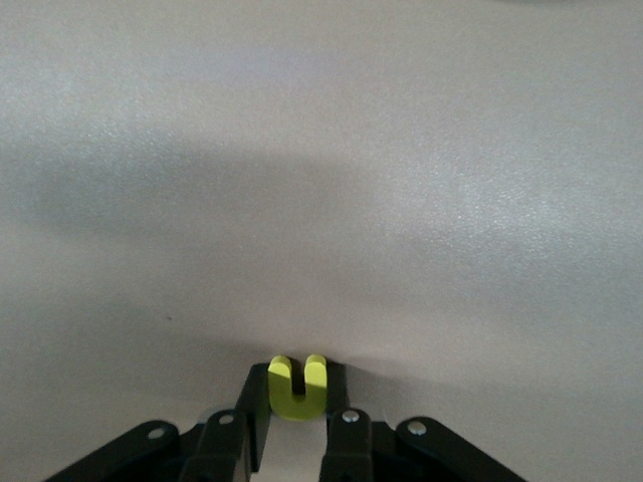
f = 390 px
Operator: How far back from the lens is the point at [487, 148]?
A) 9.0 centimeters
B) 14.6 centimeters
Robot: B
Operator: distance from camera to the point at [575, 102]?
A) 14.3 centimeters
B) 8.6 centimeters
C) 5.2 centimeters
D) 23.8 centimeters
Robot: A
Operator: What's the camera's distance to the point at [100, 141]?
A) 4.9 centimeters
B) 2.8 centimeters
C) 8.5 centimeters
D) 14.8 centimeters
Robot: D
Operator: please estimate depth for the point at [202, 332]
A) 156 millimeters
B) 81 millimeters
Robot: A
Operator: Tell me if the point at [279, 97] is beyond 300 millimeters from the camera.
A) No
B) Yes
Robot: A
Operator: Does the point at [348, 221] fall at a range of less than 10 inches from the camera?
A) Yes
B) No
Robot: A
